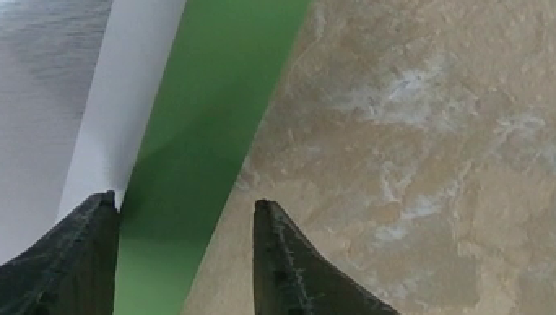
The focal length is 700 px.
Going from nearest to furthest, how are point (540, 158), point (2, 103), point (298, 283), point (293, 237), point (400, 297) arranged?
point (298, 283) < point (293, 237) < point (2, 103) < point (540, 158) < point (400, 297)

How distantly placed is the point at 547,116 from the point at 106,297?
0.099 metres

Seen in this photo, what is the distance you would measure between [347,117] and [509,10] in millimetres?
40

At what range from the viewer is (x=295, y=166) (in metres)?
0.161

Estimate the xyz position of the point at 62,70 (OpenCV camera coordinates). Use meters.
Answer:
(-0.043, -0.017, 0.136)

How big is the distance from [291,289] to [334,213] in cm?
7.5

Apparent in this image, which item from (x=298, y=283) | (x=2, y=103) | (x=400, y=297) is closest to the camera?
(x=298, y=283)

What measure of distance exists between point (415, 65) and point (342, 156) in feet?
0.089

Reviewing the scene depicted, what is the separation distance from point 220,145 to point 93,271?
0.114 feet

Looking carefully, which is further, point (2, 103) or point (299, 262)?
point (2, 103)

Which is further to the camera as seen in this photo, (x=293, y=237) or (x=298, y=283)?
(x=293, y=237)

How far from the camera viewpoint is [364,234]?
17.4 cm

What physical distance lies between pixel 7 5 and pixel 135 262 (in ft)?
0.202

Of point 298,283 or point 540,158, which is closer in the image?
point 298,283

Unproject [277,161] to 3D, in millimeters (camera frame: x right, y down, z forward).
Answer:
(0, 1, 161)

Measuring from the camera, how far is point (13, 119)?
0.468ft

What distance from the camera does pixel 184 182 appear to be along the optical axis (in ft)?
0.455

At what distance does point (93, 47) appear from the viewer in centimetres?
13.4

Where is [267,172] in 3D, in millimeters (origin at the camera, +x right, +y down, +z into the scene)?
(-3, 3, 162)

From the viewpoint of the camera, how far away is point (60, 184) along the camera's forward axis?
152mm

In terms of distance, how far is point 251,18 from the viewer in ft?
0.385

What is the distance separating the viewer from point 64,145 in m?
0.146

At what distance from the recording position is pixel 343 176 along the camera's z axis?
0.536ft
